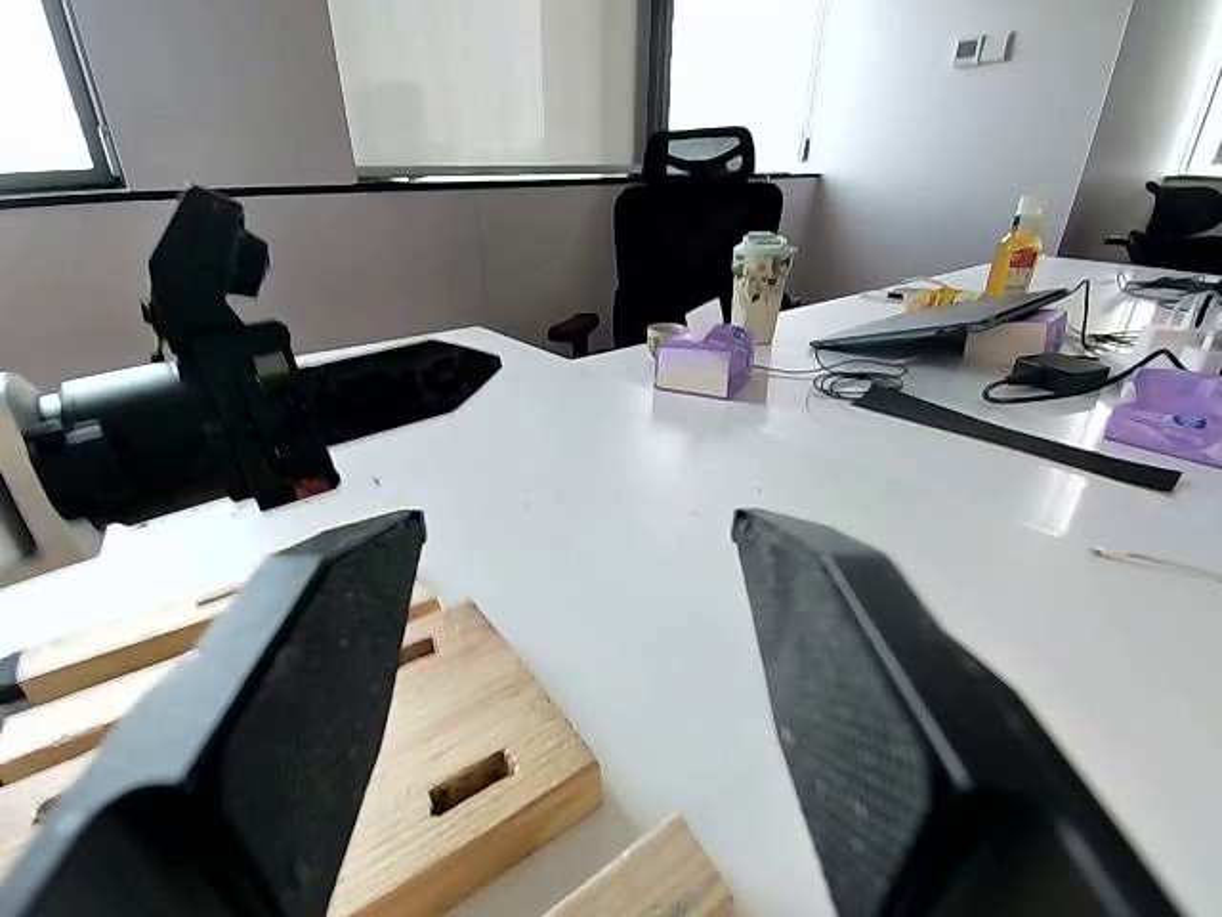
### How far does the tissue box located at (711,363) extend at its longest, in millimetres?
Roughly 118 mm

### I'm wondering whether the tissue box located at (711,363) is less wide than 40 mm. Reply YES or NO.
NO

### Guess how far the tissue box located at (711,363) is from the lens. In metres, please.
Roughly 0.691 m

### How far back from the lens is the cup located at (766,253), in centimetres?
Roughly 83.3 cm

